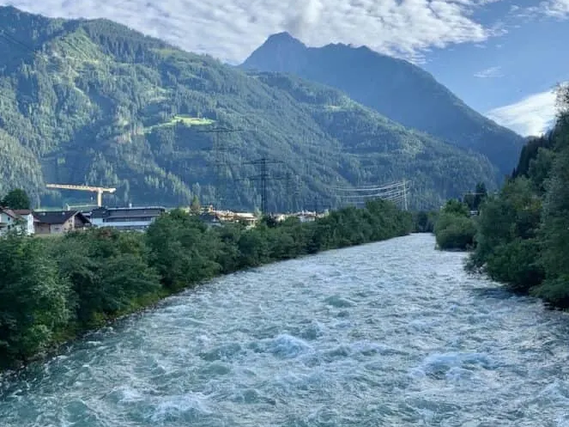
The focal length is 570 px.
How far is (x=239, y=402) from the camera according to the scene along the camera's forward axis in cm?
1573

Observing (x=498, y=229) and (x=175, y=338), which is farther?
(x=498, y=229)

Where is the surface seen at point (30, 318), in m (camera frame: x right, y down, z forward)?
(-9.40, 3.87, 21.40)

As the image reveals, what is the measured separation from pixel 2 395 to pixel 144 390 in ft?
14.8

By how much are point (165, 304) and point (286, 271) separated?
21.0 m

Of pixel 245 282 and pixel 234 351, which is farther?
pixel 245 282

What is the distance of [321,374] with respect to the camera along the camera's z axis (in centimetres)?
1813

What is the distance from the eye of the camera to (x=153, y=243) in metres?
41.8

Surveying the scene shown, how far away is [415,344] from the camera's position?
21.7 metres

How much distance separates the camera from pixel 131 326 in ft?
93.5

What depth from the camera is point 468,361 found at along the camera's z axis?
744 inches

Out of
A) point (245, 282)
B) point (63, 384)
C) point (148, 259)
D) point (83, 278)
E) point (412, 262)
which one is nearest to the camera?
point (63, 384)

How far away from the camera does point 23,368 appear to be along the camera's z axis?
69.6 ft

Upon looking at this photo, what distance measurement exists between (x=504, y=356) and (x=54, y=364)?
16.3 m

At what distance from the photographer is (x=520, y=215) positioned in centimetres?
3862

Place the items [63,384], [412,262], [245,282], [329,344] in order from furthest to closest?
1. [412,262]
2. [245,282]
3. [329,344]
4. [63,384]

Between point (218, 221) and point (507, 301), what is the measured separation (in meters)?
45.3

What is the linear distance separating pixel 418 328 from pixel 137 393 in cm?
1266

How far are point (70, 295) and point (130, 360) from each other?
730cm

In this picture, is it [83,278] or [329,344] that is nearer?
[329,344]

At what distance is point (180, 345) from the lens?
23.5 m

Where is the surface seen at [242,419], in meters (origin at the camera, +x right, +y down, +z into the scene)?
(-1.04, 5.15, 14.36)

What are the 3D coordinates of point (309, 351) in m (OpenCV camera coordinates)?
(0.93, 5.12, 21.14)
